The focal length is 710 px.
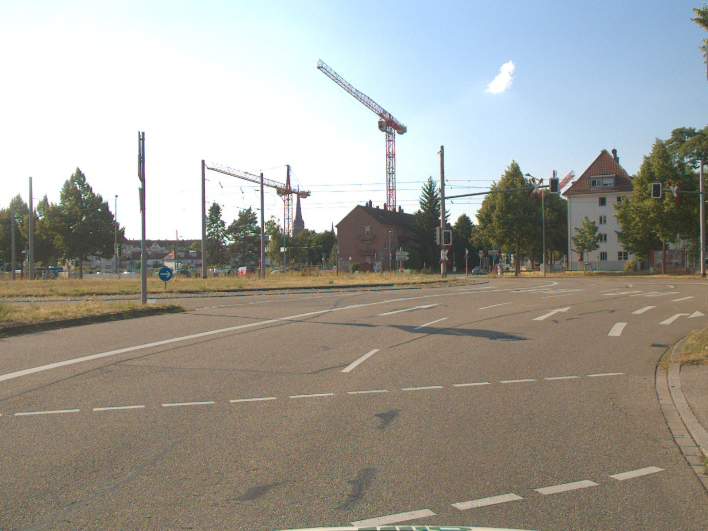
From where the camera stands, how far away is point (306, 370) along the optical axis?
10.3 meters

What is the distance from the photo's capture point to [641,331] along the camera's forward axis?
15100 mm

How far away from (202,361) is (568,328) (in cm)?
866

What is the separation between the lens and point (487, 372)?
391 inches

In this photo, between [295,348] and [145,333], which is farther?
[145,333]

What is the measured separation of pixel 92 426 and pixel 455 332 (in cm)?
974

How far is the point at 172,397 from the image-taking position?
825 centimetres

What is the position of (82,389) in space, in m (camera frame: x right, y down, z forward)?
(-3.24, 1.41, 8.66)

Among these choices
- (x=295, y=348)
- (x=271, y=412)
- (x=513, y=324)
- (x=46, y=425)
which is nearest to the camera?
(x=46, y=425)

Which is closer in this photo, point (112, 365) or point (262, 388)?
point (262, 388)

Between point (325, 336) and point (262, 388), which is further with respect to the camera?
point (325, 336)

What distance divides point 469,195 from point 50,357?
128ft

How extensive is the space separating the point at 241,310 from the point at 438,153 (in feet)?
97.2

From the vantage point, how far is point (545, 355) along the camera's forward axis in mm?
11548

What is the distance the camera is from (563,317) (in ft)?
60.2

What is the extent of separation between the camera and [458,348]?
1262 centimetres

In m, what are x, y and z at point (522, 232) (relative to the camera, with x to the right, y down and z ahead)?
(18.10, -3.38, 76.11)

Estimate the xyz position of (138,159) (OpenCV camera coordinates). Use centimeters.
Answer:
(-600, -283, 2012)

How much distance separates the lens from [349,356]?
463 inches

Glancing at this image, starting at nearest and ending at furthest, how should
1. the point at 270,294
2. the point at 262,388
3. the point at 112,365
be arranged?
the point at 262,388 → the point at 112,365 → the point at 270,294

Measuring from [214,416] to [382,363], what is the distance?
4.02 meters

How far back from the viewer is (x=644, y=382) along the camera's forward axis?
9064 millimetres

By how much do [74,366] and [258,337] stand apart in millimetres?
4452
